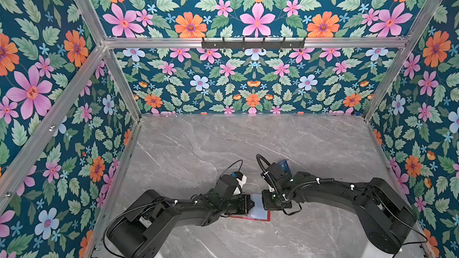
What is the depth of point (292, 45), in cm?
93.3
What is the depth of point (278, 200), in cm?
77.9
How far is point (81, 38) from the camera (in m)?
0.851
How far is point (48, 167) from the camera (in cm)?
72.1
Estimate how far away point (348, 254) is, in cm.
82.4
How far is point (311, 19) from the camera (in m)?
0.894
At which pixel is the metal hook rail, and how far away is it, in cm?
(243, 45), 94.4 cm
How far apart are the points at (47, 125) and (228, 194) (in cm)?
54.4
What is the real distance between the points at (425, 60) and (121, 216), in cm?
109.4
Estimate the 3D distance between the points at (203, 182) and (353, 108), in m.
0.845
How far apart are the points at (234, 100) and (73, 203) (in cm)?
77.7
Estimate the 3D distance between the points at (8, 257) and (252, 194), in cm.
71.3
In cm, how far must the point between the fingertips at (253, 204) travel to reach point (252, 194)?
4.3
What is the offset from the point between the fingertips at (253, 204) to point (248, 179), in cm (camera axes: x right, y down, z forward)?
-1.8, -7.7, 10.0
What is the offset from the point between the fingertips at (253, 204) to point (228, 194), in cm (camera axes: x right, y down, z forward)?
-8.8, -7.9, -18.1
